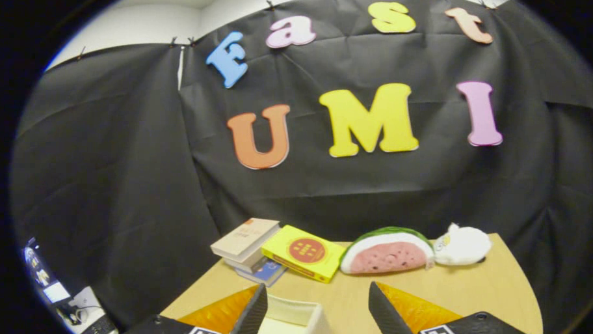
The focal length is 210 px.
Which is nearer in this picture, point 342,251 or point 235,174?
point 342,251

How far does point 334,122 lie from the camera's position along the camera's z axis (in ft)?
2.736

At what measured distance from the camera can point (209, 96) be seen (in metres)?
1.082

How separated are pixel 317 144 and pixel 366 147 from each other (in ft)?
0.667

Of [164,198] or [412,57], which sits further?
[164,198]

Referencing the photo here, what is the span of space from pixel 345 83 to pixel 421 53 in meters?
0.377

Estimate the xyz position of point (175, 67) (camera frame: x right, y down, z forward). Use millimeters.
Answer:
(-810, -777, 1040)

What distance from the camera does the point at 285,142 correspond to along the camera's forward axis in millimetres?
936

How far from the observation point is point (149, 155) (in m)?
0.877

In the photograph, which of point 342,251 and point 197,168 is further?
point 197,168

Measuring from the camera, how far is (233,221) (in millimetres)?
1117

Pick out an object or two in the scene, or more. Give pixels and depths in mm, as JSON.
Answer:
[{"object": "yellow box", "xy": [304, 252], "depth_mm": 629}, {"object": "white plush", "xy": [462, 245], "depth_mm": 422}, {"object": "wooden table", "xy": [485, 286], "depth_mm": 286}, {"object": "watermelon-slice plush", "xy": [387, 252], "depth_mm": 510}]

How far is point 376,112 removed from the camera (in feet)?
2.492

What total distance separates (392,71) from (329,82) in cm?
26.7

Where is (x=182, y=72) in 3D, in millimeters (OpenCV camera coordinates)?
(-758, -727, 1072)

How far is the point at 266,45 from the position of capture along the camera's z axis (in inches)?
35.05

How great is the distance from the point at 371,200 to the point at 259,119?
2.163 feet

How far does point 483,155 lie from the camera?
58.7cm
